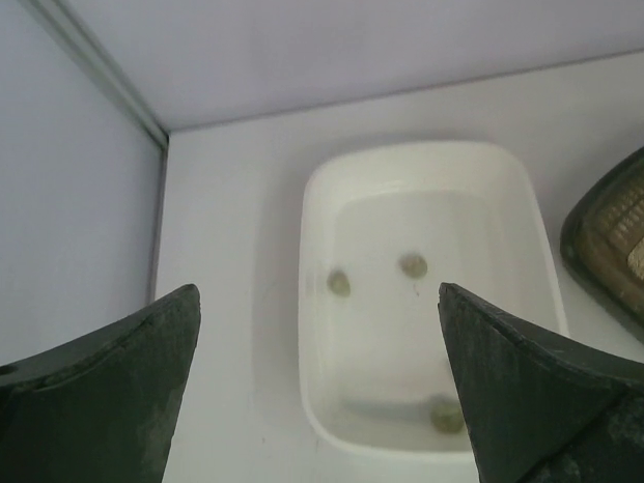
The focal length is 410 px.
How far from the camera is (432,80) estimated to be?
655mm

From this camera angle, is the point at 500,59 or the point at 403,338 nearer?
the point at 403,338

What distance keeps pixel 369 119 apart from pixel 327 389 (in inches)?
16.50

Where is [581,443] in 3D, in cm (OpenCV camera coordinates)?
(4.4, 3.4, 6.7)

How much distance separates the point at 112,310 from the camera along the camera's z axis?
556 millimetres

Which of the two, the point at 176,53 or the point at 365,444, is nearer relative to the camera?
the point at 365,444

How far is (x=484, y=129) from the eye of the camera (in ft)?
2.009

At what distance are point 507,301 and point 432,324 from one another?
0.316 feet

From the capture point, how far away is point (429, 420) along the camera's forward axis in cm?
46.0

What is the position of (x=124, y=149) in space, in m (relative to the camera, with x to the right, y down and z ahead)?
(-0.309, -0.144, 0.632)

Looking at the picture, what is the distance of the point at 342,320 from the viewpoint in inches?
20.62

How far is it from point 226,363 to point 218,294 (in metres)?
0.097

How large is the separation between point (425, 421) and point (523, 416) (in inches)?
16.45

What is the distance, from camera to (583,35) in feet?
1.946

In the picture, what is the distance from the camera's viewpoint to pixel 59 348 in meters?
0.090

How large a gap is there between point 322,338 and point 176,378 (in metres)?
0.404

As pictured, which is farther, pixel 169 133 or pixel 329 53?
pixel 169 133

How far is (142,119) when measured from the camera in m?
0.672

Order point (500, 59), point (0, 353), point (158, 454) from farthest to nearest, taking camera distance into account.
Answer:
point (500, 59)
point (0, 353)
point (158, 454)

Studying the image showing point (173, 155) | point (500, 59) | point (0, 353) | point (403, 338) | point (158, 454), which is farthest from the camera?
point (173, 155)

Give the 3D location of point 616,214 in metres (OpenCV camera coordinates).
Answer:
(0.334, -0.031, 0.451)

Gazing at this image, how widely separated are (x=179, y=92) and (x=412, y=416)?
582 millimetres

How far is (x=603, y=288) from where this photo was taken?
427 millimetres
